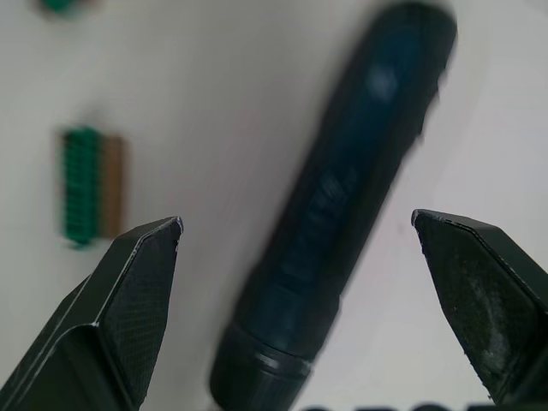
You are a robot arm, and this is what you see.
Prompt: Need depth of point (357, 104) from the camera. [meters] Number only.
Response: 0.125

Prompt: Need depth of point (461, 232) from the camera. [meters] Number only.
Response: 0.078

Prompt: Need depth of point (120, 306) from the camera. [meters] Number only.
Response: 0.064

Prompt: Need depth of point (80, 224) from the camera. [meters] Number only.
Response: 0.137

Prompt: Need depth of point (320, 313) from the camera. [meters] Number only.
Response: 0.124

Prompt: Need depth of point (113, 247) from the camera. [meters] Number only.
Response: 0.074

